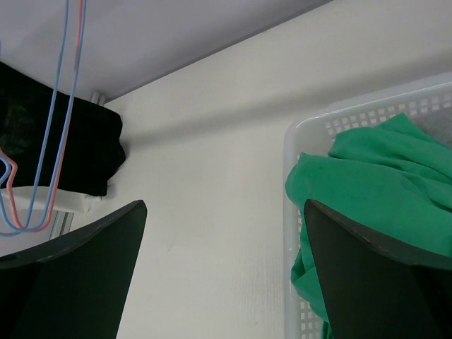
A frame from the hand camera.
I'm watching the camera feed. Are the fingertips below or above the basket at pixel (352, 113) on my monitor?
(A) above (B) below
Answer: B
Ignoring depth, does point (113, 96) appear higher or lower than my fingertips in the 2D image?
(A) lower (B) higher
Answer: B
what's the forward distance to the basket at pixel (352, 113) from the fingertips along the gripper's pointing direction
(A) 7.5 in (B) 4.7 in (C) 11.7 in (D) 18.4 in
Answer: A
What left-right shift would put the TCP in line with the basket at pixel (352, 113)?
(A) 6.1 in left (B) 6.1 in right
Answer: B
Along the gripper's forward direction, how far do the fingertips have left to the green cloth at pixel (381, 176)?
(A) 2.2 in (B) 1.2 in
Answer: A
